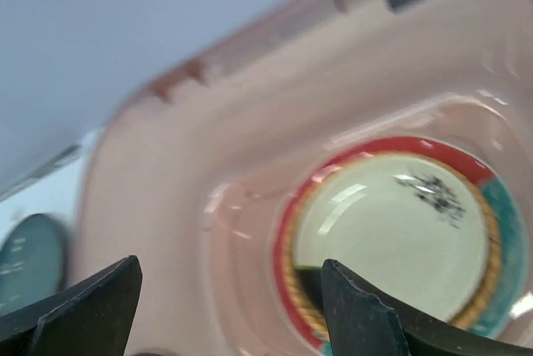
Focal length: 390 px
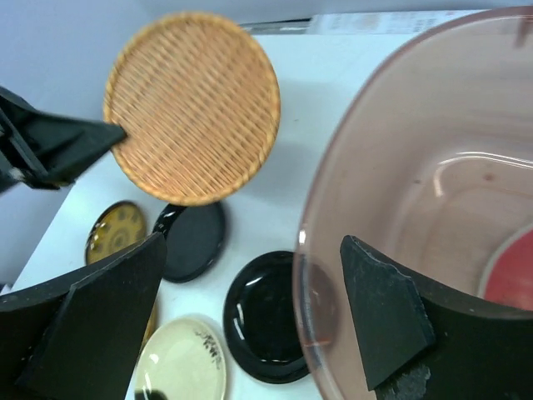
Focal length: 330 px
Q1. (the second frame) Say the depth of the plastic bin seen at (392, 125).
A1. 12.2 inches

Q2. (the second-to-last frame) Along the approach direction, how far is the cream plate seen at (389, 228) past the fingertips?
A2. 4.9 inches

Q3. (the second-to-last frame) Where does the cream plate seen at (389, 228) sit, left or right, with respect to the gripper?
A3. Right

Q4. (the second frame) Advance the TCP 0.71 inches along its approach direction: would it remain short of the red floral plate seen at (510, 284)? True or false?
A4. True

